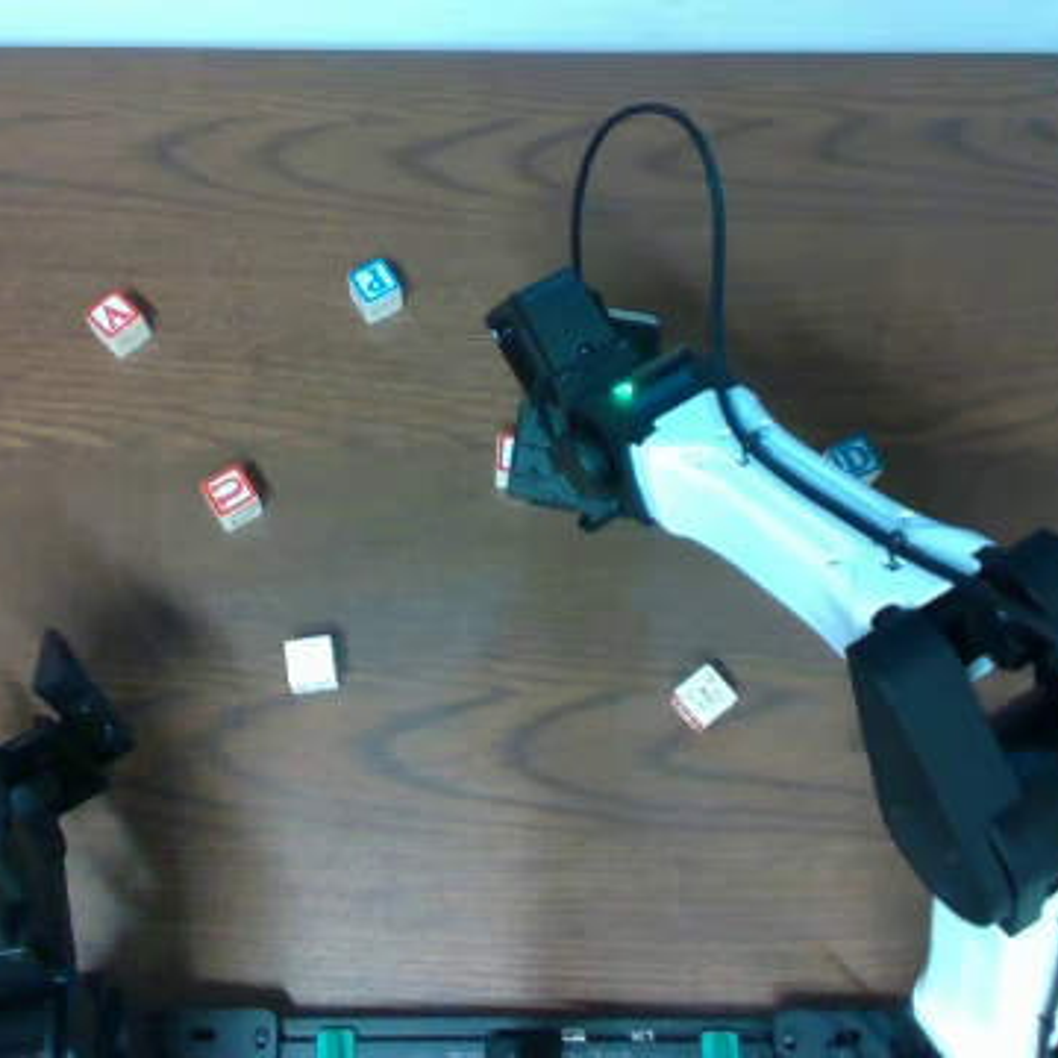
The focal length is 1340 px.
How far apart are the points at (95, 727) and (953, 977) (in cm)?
46.1
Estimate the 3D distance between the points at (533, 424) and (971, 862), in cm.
41.6
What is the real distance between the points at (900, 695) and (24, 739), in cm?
45.7
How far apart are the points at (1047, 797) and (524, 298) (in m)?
0.35
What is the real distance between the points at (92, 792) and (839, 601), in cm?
44.0
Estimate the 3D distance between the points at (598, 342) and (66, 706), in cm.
35.0
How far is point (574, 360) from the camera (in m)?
0.70
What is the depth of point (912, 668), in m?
0.47
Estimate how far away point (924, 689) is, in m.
0.47
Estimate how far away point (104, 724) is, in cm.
74.5
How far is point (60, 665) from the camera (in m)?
0.73
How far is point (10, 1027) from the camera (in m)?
0.60
